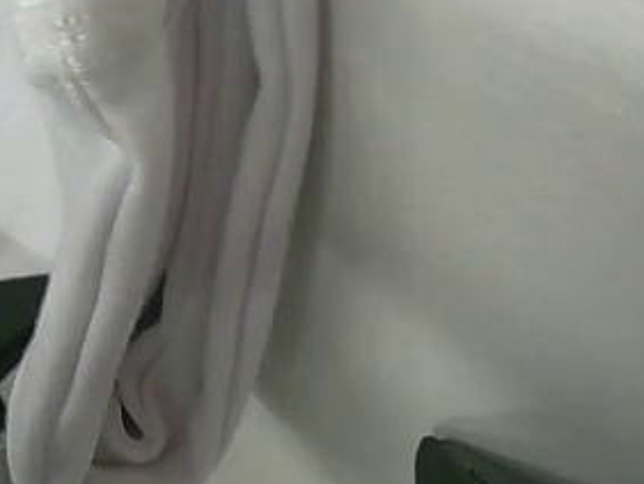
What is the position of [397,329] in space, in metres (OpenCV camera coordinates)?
(0.012, 0.014, 0.148)

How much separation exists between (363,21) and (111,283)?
5.5 cm

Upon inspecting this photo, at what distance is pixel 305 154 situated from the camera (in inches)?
5.99

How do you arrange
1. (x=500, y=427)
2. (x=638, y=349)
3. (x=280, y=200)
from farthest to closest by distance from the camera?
(x=280, y=200) → (x=500, y=427) → (x=638, y=349)

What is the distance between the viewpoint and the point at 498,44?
11.3cm

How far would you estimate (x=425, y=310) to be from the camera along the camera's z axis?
0.14 metres

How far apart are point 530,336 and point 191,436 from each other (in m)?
0.08

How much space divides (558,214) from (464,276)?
0.02 metres

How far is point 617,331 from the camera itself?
11.0 centimetres

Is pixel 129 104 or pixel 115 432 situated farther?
pixel 115 432

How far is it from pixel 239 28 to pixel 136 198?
0.03m

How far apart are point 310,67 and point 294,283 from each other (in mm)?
45

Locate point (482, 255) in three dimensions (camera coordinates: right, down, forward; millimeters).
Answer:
(21, 2, 126)

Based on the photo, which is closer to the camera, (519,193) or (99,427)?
(519,193)

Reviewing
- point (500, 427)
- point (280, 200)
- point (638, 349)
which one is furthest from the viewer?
point (280, 200)

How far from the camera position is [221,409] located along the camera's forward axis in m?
0.17

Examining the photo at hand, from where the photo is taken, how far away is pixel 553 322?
0.389ft

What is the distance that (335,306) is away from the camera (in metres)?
0.16

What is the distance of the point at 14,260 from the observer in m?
0.24

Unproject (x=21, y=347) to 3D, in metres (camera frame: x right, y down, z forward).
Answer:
(-0.065, 0.022, 0.188)

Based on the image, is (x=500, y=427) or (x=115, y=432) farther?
(x=115, y=432)

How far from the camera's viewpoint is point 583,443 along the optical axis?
120mm

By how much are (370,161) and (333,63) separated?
1.6 centimetres
